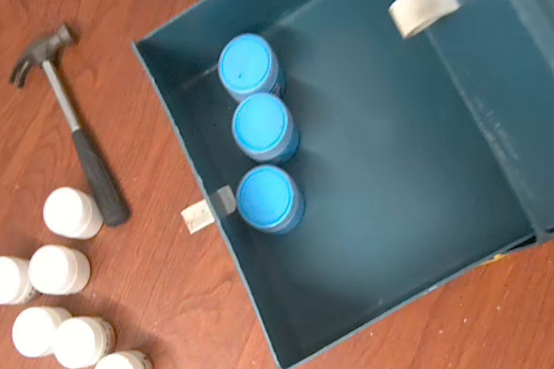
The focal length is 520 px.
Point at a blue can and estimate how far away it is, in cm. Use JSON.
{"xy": [246, 61], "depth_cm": 29.5}
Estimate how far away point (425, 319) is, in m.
0.36
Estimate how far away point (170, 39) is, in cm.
29.5
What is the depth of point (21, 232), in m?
0.43
